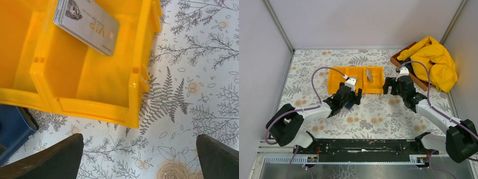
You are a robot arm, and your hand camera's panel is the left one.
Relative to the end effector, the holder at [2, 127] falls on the left.
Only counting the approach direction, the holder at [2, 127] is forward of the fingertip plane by 9 cm.
